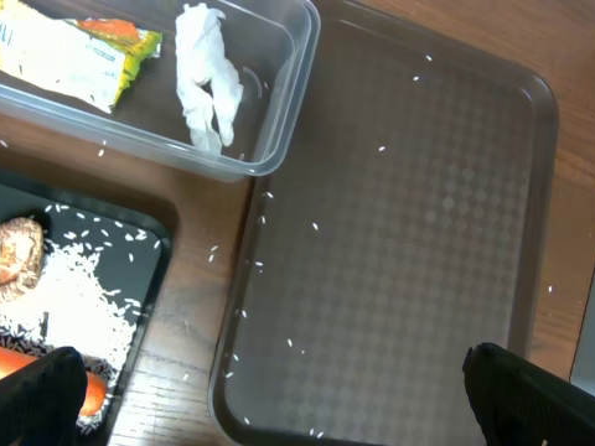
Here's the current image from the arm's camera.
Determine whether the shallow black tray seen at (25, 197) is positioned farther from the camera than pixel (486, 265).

Nope

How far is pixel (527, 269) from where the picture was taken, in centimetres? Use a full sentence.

The camera is separated from pixel (527, 269) by 42.4 cm.

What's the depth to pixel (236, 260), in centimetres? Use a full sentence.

The estimated depth of pixel (236, 260) from the camera is 34.6 cm.

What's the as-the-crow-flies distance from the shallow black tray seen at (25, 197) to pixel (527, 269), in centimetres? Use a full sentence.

From the shallow black tray seen at (25, 197) to pixel (527, 269) it is 47.1 cm.

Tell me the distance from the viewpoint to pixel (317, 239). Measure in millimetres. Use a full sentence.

From the lens, pixel (317, 239) is about 367 mm away.

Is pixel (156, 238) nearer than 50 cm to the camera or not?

Yep

